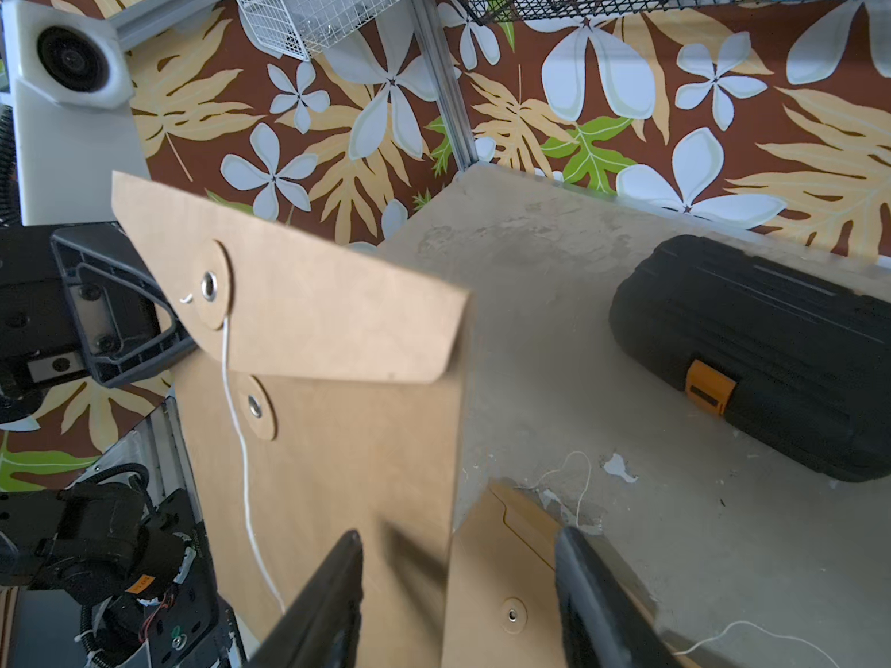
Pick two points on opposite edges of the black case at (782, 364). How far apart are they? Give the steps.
Physical size ≈ 15.1 cm
Edge pixels: (757, 438), (814, 277)
Size in pixels = √((814 - 757)² + (438 - 277)²) = 171 px
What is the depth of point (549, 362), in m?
0.482
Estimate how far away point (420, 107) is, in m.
0.774
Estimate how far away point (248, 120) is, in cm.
59.6
